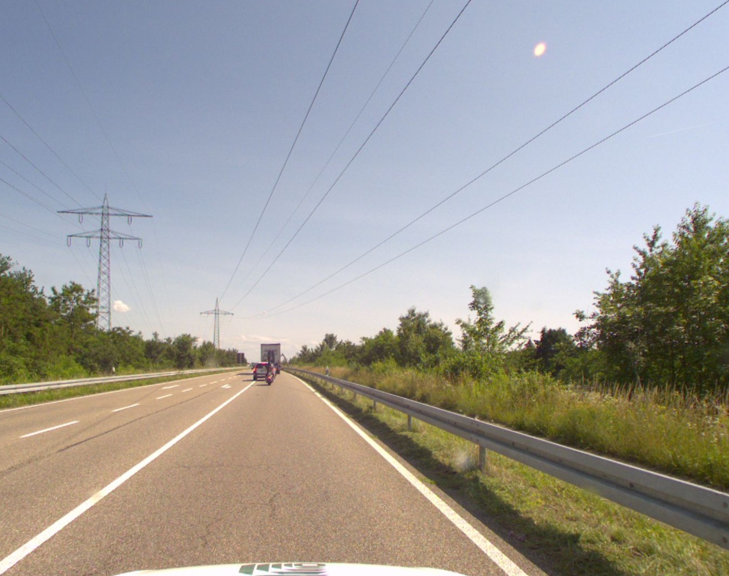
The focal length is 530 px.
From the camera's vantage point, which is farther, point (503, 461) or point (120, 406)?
point (120, 406)

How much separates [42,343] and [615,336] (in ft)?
122

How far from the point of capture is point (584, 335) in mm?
21251

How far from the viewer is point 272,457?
25.7 ft

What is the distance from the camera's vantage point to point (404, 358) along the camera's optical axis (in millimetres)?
41169

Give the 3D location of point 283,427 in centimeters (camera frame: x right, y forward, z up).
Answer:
(-188, 1151, -309)

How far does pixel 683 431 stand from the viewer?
8.96 m

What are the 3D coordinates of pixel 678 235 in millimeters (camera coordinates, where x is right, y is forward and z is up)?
(10865, 21669, 1633)

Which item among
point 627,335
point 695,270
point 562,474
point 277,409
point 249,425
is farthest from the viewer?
point 695,270

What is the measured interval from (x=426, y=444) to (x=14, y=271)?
44842 millimetres

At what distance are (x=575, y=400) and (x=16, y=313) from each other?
126ft

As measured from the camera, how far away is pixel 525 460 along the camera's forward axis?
5.62 m

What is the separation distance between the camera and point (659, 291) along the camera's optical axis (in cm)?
2457

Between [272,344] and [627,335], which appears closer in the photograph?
[627,335]

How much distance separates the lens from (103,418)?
1316 cm

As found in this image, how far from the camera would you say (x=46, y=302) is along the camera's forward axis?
141ft

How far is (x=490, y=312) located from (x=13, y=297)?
33.5m

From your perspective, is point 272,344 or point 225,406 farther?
point 272,344

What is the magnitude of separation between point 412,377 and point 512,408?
13.9 m

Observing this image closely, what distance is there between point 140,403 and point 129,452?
437 inches

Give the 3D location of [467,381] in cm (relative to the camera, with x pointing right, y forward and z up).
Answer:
(351, 1971, -339)

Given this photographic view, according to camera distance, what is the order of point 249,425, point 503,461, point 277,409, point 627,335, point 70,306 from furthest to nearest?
point 70,306
point 627,335
point 277,409
point 249,425
point 503,461

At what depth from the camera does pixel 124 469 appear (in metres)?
6.69
